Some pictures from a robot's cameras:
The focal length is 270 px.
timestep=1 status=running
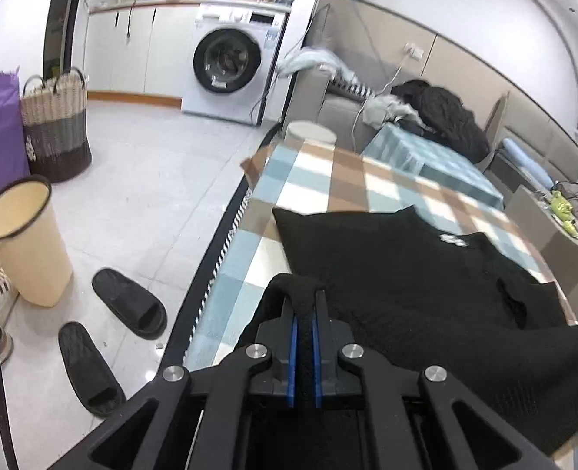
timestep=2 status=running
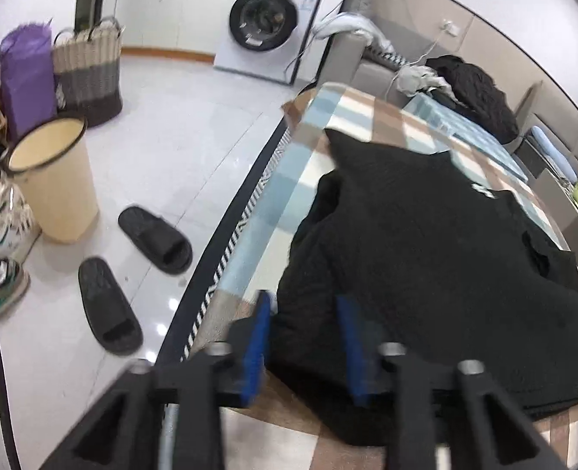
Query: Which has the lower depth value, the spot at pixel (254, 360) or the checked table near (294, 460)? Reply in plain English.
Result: Between the spot at pixel (254, 360) and the checked table near (294, 460), the lens is nearest to the spot at pixel (254, 360).
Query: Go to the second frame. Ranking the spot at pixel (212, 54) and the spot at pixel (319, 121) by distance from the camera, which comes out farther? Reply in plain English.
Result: Between the spot at pixel (319, 121) and the spot at pixel (212, 54), the one that lies farther from the camera is the spot at pixel (212, 54).
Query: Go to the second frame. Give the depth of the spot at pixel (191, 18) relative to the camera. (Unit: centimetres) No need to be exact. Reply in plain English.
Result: Along the camera's viewing axis, the spot at pixel (191, 18) is 172 cm out.
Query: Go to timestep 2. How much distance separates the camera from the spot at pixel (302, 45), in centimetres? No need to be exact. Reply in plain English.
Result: The spot at pixel (302, 45) sits 176 cm from the camera.
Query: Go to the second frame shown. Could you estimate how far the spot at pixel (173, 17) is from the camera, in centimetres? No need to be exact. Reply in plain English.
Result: The spot at pixel (173, 17) lies at roughly 171 cm from the camera.
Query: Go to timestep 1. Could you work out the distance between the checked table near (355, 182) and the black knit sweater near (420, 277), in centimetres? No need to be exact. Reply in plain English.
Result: distance from the checked table near (355, 182) to the black knit sweater near (420, 277) is roughly 25 cm
